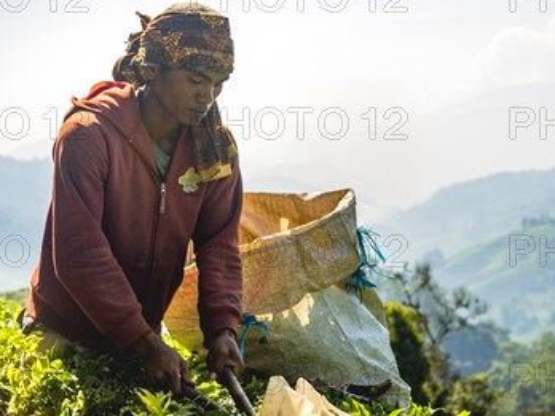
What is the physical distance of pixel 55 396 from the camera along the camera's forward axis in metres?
2.77

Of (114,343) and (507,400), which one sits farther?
(507,400)

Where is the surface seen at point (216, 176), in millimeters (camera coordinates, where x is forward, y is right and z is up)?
(3370, -222, 117)

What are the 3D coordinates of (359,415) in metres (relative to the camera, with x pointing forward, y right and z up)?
(2.81, 0.25, -0.63)

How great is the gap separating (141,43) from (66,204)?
69 centimetres

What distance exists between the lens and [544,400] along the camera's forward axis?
70.2 m

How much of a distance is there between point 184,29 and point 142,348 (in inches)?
43.1

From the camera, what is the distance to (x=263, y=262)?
3.99m

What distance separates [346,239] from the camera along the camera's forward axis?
4217 millimetres

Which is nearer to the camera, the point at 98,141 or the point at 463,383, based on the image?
the point at 98,141

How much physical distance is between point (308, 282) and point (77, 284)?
4.37 ft

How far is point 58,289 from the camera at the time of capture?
3311 millimetres

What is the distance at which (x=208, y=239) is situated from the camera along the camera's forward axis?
3.57 meters

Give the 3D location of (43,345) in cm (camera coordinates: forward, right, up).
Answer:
(326, -80, -47)

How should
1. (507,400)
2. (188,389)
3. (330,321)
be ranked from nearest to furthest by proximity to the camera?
(188,389) → (330,321) → (507,400)

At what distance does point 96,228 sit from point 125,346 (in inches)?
15.6

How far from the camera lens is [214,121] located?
11.1 feet

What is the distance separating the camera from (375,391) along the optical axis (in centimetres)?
410

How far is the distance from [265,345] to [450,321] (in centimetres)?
2177

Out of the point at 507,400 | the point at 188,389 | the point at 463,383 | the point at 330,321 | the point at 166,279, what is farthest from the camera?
the point at 507,400

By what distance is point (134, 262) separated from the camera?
11.1ft

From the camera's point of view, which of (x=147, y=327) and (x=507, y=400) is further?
(x=507, y=400)

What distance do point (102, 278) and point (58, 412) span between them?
18.4 inches
